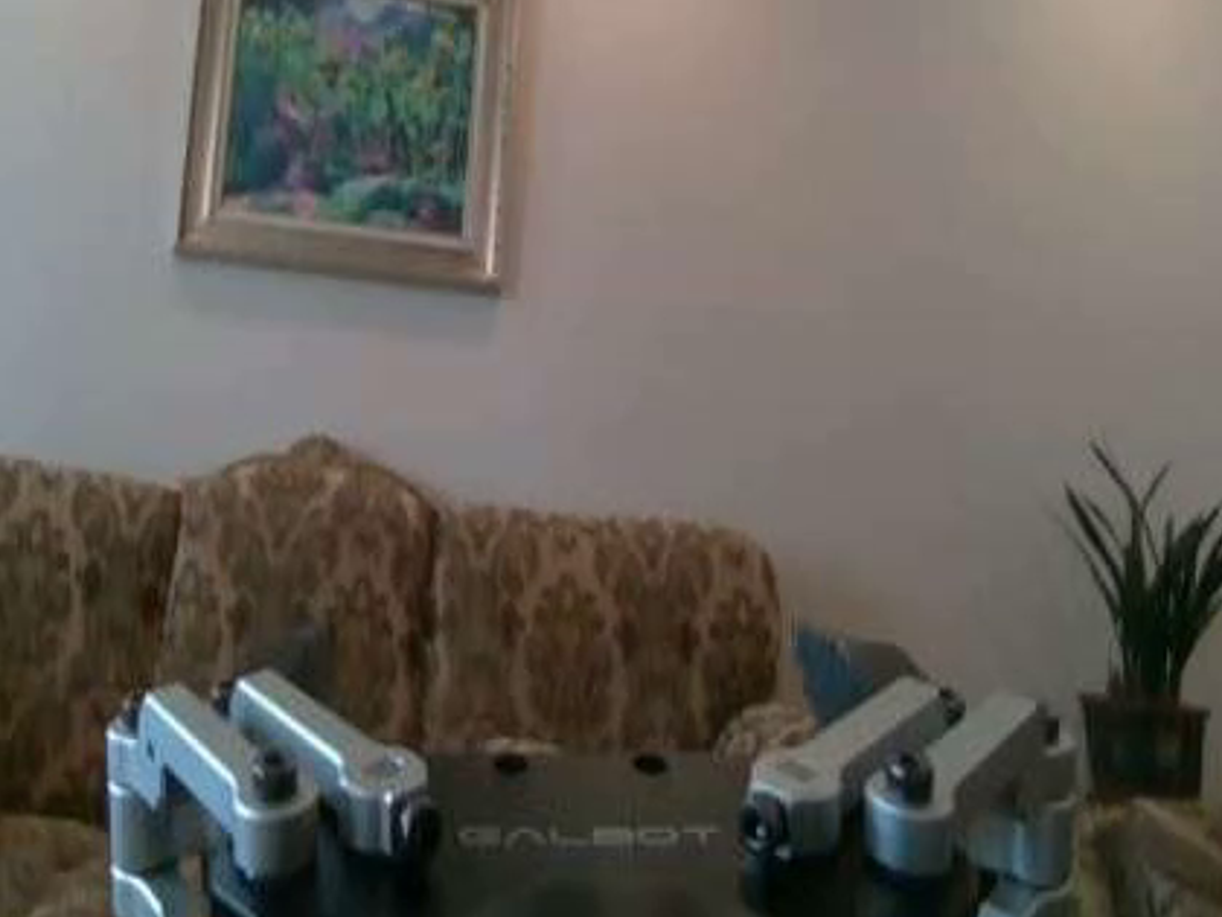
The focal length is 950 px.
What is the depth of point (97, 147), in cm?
231.1
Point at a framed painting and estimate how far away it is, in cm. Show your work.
Pixel: (344, 106)
Edge pixels: (192, 88), (519, 125)
Size in the image = sqrt((519 - 192)**2 + (125 - 88)**2) = 329 px
Physical size ~ 81.5 cm
Depth = focal length * physical size / size in the image = 950 * 81.5 / 329 = 235.3 cm
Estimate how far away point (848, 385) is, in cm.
239.9
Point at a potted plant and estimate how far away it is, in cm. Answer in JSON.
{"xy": [1162, 615], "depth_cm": 213.4}
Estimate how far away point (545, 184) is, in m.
2.41
